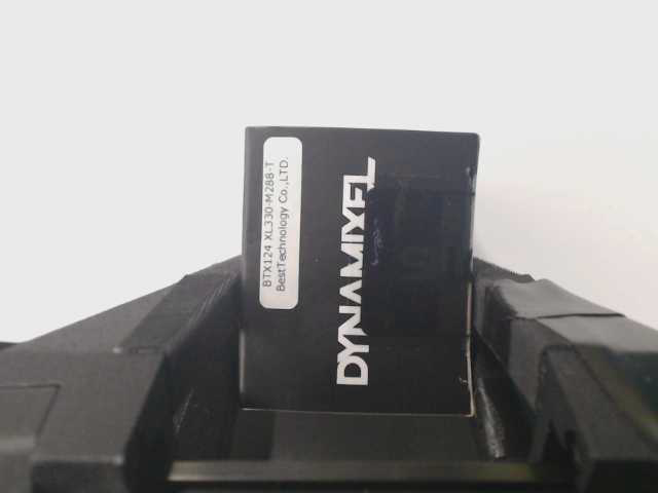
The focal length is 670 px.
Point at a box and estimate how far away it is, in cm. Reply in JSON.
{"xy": [357, 220], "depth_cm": 14.2}
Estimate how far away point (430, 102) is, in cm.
19.5
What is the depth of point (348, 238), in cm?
14.3
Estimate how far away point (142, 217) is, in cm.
19.9
